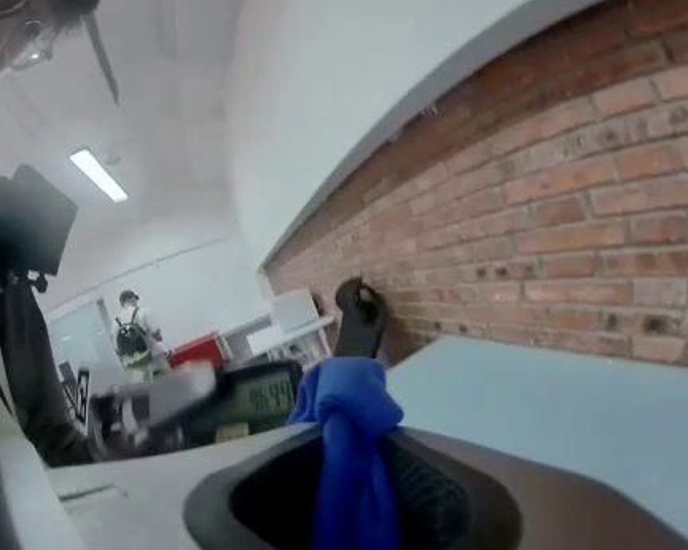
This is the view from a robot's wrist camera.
[request] Which is the more faraway one, the surface at (467, 373) or the surface at (371, 267)?
[reply] The surface at (371, 267)
[request] Which is the more faraway one, the surface at (155, 201) or the surface at (392, 278)?
[reply] The surface at (155, 201)
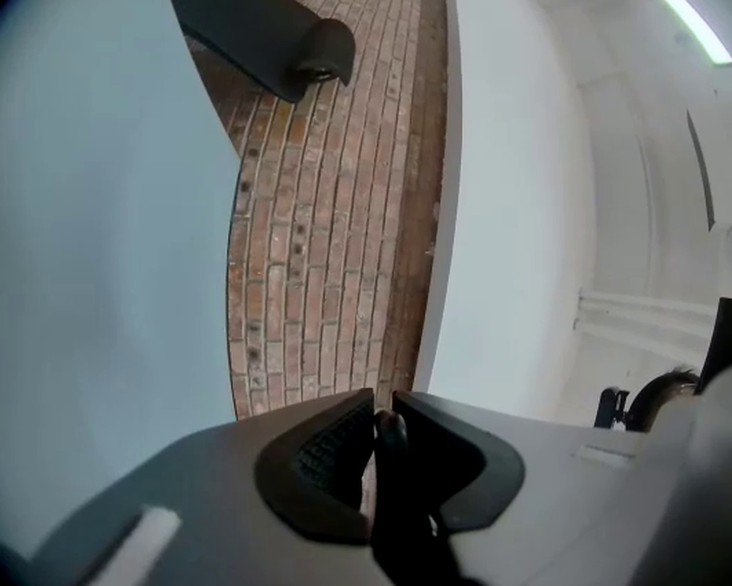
[request] Which is the more faraway one, the surface at (537, 410) or the surface at (231, 306)?
[reply] The surface at (537, 410)
[request] Which is the more faraway one, the surface at (202, 274) or the surface at (324, 268)?
[reply] The surface at (324, 268)
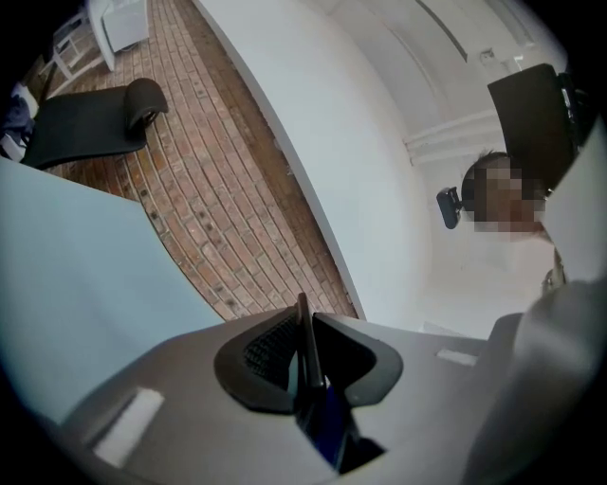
[request] Which is the more faraway one, the surface at (430, 311) or the surface at (330, 179)?
[reply] The surface at (430, 311)
[request] Which is the more faraway one, the surface at (410, 250) or the surface at (202, 308)?
[reply] The surface at (410, 250)
